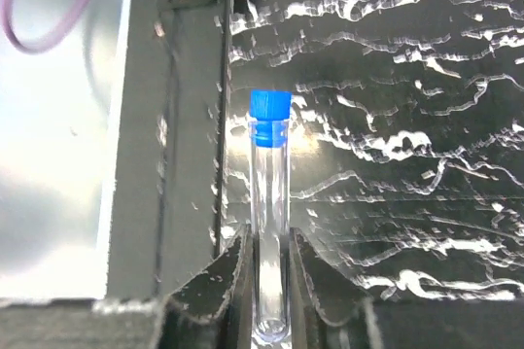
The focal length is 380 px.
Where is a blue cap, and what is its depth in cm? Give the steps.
Location: (270, 105)
Edge pixels: (266, 147), (271, 91)
Span in the image = √((271 − 266)² + (147 − 91)²) = 56 px
Actual span ≈ 1.6 cm
Distance from the camera = focal length × actual span / span in the image = 380 × 1.6 / 56 = 10.9 cm
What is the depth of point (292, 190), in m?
0.379
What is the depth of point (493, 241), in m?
0.333
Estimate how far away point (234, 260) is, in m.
0.106
